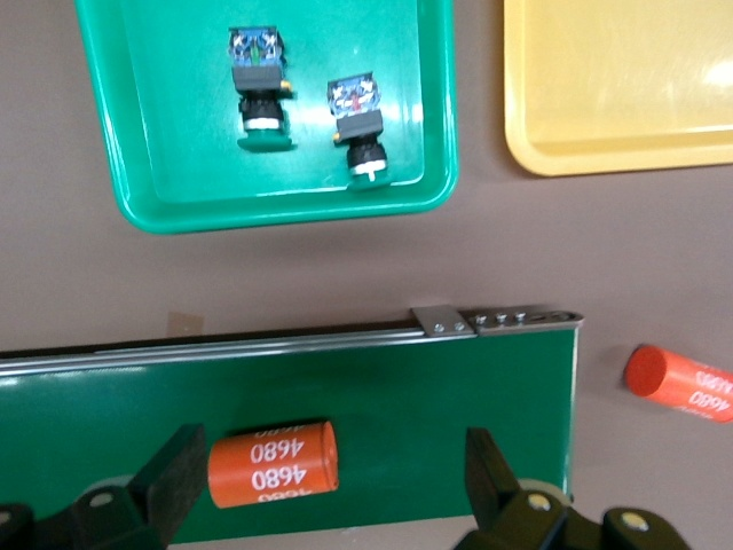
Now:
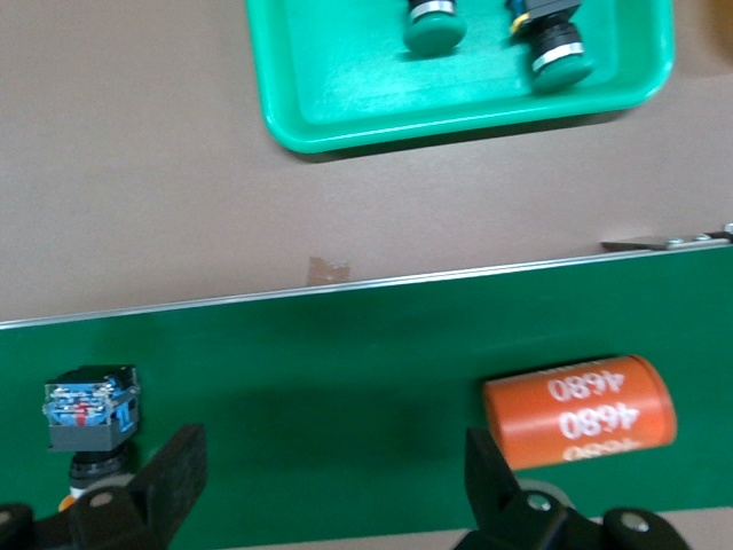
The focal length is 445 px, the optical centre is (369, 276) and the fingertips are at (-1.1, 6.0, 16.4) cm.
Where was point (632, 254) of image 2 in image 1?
[396, 339]
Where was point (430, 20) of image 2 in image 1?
[259, 136]
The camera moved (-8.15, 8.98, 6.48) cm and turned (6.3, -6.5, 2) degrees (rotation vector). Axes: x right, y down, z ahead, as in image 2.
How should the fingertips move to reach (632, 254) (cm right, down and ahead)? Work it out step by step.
Same point in image 1: (396, 339)
Lens distortion: small
With the camera's turn undone = (396, 339) rotated by (-6.3, 6.5, -2) degrees = (452, 389)
Shift in x = 452 - 632 = -180 px
Pixels from centre = 452 - 369 = 83 px
Depth = (focal length · move right - pixels from centre · move ahead) / shift = (445 · (-8.15) - 83 · 6.48) / (-180) = (-3626.75 - 537.84) / (-180) = -4164.59 / (-180) = 23.1 cm
Right of the camera ≈ 13.8 cm
Down from the camera ≈ -1.2 cm
Offset = (right, down, depth) - fingertips = (13.8, -1.2, 23.1) - (-1.1, 6.0, 16.4) = (14.9, -7.2, 6.7) cm
Between the fingers? no
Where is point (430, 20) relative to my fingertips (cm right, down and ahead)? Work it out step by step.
Same point in image 1: (259, 136)
Lens distortion: small
With the camera's turn undone = (259, 136) rotated by (-6.3, 6.5, -2) degrees = (310, 193)
Shift in y = 193 - 20 = 173 px
Pixels from centre = 193 - 276 = -83 px
Depth = (focal length · move down - pixels from centre · move ahead) / shift = (445 · 8.98 - (-83) · 6.48) / 173 = (3996.1 - (-537.84)) / 173 = 4533.94 / 173 = 26.2 cm
Right of the camera ≈ 3.6 cm
Down from the camera ≈ -15.3 cm
Offset = (right, down, depth) - fingertips = (3.6, -15.3, 26.2) - (-1.1, 6.0, 16.4) = (4.7, -21.3, 9.8) cm
Between the fingers? no
